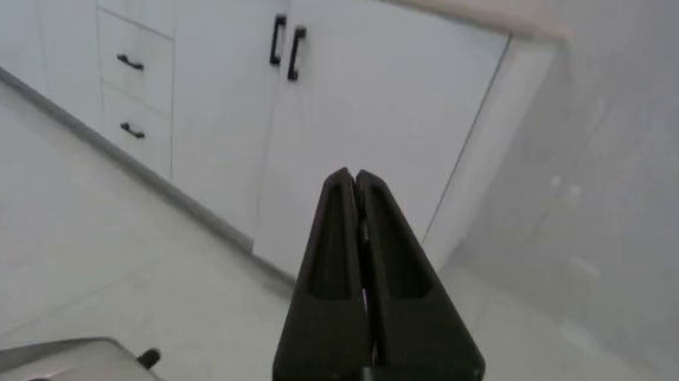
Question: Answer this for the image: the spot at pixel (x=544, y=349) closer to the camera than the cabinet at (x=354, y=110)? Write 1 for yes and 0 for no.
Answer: 0

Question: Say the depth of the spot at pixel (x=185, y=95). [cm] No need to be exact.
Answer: Its depth is about 106 cm.

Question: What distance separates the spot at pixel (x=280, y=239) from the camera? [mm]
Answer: Its depth is about 1067 mm.

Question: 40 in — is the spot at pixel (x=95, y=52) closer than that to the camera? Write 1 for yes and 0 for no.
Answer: 0

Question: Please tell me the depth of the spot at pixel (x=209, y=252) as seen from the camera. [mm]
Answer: Roughly 1028 mm from the viewpoint.

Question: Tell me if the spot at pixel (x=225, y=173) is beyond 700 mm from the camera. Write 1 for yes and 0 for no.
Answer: 1

